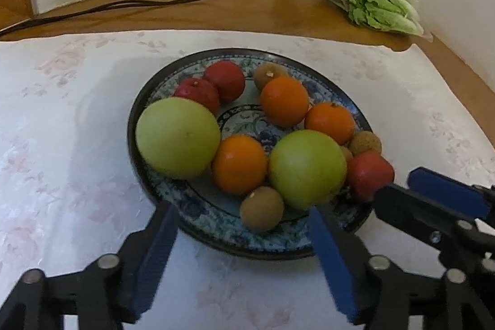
Input: When the white floral cloth at (32,181) is moved to the plate at (209,211), does it go right or left in the photo?
Output: right
Input: Which horizontal direction in the frame leads the white floral cloth at (32,181) to the brown kiwi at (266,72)?
Output: right
Input: Is the orange at (239,165) too wide to fit between gripper fingers that open to 6 cm? (yes/no)
Output: No.
Input: From the camera's view, compared with the orange at (239,165), is the white floral cloth at (32,181) right or left?
Output: left
Input: Along the camera's depth axis, is the brown kiwi closer or farther than the white floral cloth at (32,181)?
Output: farther
